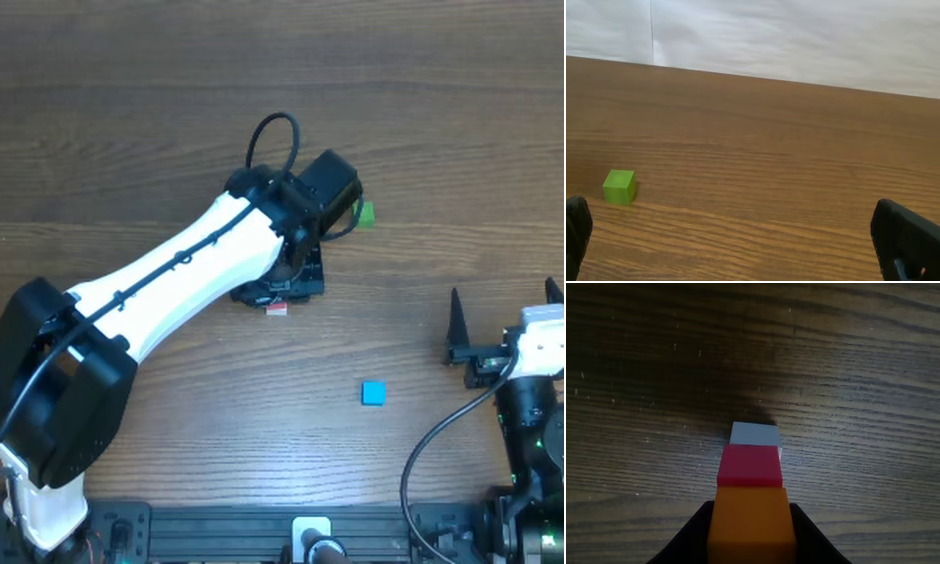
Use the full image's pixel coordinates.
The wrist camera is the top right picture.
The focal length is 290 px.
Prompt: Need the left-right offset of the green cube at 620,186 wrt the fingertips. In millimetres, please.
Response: 121 millimetres left

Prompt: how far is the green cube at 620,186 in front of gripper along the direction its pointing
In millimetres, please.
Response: 164 millimetres

